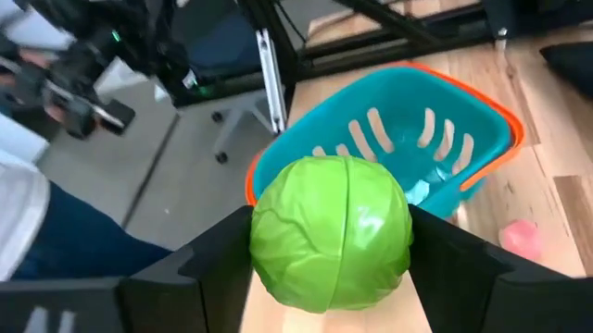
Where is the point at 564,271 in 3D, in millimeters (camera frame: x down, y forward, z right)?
(87, 246, 218)

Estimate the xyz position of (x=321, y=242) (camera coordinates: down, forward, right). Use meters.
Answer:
(0.021, 0.082, 0.006)

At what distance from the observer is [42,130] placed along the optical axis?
3.203m

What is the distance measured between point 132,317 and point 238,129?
1.980 meters

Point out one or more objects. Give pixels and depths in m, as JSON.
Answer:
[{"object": "tupperware", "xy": [482, 110], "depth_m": 0.261}, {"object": "green cabbage", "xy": [331, 230], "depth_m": 0.082}]

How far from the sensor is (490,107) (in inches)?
10.17

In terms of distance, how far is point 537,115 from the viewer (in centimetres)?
33.2

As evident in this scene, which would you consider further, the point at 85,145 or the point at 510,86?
the point at 85,145

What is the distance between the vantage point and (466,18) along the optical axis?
17.47 inches

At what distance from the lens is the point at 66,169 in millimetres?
2672

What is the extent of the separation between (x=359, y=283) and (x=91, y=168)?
301.0 centimetres

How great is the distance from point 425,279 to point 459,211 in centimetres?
25.2

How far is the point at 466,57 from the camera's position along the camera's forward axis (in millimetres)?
419

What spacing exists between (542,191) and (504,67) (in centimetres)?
18.2

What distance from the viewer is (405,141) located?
14.62 inches

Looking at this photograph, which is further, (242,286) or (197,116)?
(197,116)

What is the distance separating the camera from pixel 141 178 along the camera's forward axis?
6.987ft

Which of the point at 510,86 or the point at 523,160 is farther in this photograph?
the point at 510,86
